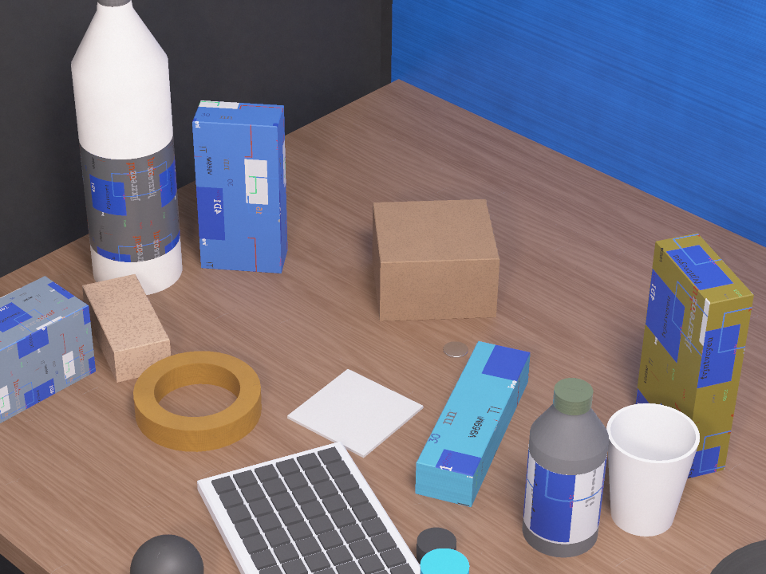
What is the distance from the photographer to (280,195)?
5.409 feet

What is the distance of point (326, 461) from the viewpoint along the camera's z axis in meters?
1.439

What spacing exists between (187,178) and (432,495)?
61.4 centimetres

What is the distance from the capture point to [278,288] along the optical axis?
1.674m

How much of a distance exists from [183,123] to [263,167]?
0.263 meters

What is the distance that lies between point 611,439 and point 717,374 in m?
0.110

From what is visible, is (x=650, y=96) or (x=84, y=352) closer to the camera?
(x=84, y=352)

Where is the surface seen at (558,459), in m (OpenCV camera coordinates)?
(0.135, 0.133, 1.315)

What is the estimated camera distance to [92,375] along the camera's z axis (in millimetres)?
1558

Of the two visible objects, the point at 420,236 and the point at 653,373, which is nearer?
the point at 653,373

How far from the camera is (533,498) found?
1.355m

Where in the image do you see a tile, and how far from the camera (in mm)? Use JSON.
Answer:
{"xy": [355, 412], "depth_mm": 1515}

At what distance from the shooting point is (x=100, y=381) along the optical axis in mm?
1551

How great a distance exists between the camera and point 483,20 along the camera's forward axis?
6.191 ft

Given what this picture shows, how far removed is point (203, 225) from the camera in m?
1.670

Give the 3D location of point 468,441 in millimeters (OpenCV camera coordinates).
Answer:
(72, 130, 1434)

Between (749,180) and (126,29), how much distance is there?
2.107ft

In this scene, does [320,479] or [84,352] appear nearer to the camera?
[320,479]
